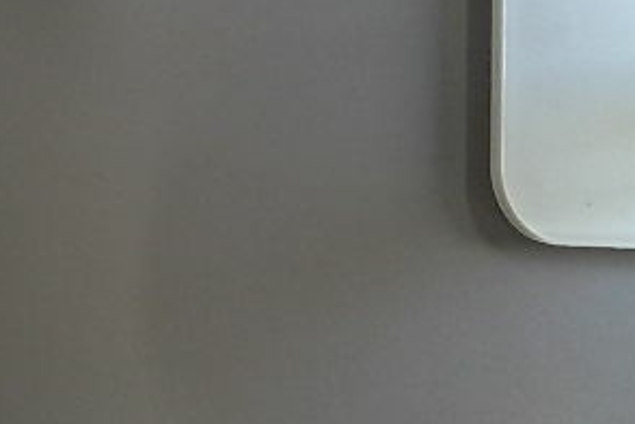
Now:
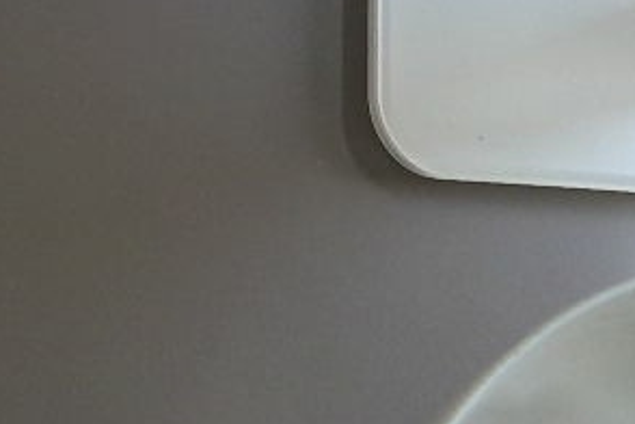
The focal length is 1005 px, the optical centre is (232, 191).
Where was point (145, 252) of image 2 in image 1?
[299, 315]
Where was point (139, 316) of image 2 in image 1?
[294, 374]
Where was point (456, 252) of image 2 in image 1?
[567, 309]
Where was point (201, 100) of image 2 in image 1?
[347, 176]
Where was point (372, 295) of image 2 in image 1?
[493, 351]
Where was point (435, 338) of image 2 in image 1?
[547, 389]
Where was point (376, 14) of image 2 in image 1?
[499, 93]
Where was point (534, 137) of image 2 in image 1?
out of view
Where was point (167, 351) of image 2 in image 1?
[318, 405]
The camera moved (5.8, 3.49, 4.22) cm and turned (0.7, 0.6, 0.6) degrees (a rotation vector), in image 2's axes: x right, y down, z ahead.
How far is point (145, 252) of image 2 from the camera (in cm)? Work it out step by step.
Match in image 1: (299, 315)
Lens distortion: small
Corrected for the turn = (299, 315) rotated by (-0.7, -0.6, -0.6) degrees = (290, 327)
Disparity in x = 290 - 145 = 145 px
Pixels from centre = 290 - 232 = 58 px
Depth = (focal length * move right - pixels from centre * move ahead) / disparity = (1005 * 5.8 - 58 * 4.22) / 145 = (5829 - 244.76) / 145 = 5584.24 / 145 = 38.5 cm
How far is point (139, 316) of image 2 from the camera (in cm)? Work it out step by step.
Match in image 1: (294, 374)
Lens distortion: small
Corrected for the turn = (294, 374) rotated by (-0.7, -0.6, -0.6) degrees = (286, 386)
Disparity in x = 286 - 139 = 147 px
Pixels from centre = 286 - 232 = 54 px
Depth = (focal length * move right - pixels from centre * move ahead) / disparity = (1005 * 5.8 - 54 * 4.22) / 147 = (5829 - 227.88) / 147 = 5601.12 / 147 = 38.1 cm
